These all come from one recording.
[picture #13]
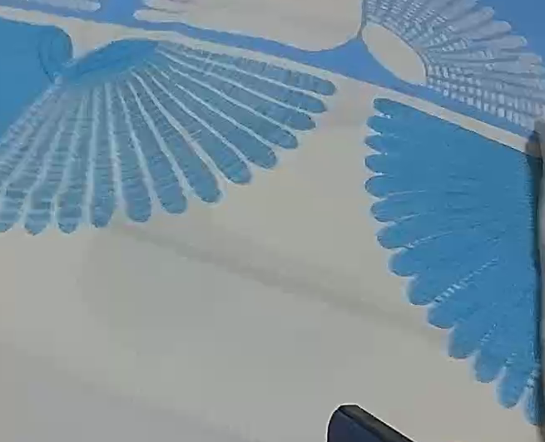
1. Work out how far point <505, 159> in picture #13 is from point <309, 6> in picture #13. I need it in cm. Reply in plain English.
Around 15.2 cm, point to point.
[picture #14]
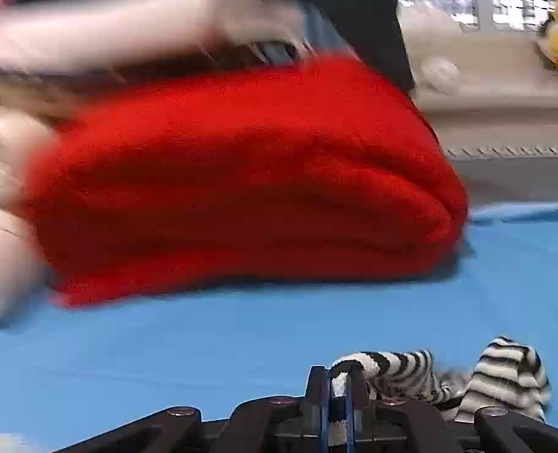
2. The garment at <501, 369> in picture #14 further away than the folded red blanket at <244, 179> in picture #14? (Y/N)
N
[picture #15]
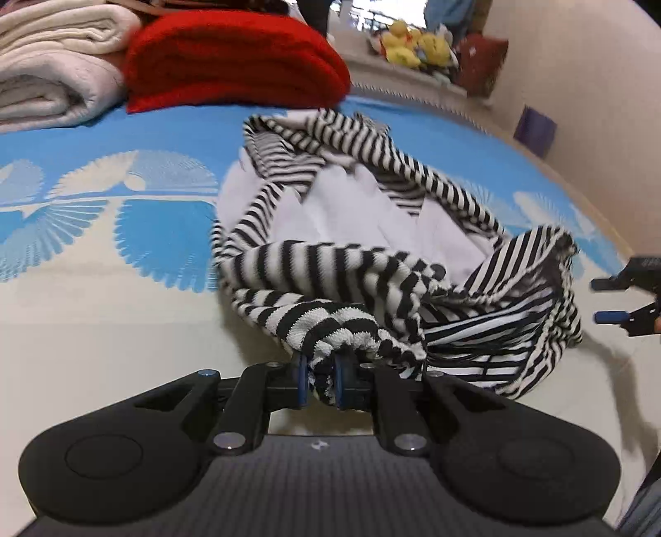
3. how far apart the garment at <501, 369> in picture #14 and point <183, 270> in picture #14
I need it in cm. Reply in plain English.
The distance is about 39.8 cm.
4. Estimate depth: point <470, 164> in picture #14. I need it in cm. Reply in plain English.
82.1 cm or so.
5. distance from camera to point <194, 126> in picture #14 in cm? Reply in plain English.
46.8 cm or so.
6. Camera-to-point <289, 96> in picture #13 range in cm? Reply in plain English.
It's roughly 31.5 cm from the lens.
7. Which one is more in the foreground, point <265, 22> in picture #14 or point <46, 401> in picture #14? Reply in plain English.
Point <46, 401> in picture #14, I think.
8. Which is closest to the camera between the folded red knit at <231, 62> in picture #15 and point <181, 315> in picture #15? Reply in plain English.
Point <181, 315> in picture #15 is closer.
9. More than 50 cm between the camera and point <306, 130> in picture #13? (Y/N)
N
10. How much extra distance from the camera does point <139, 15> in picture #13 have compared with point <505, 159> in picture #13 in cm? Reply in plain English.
4.6 cm.
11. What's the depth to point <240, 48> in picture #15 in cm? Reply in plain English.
55.4 cm or so.
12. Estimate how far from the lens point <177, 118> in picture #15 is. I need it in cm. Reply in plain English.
Around 45.3 cm.
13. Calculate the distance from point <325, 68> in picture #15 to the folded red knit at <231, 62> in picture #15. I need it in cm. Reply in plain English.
Around 23.2 cm, point to point.
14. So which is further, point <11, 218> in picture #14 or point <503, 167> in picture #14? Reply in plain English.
Point <503, 167> in picture #14.
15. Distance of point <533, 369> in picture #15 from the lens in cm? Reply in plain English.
That's 19.8 cm.
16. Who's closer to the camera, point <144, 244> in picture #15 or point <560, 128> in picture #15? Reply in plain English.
point <144, 244> in picture #15
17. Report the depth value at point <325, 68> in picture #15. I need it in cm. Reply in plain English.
Its depth is about 63.9 cm.
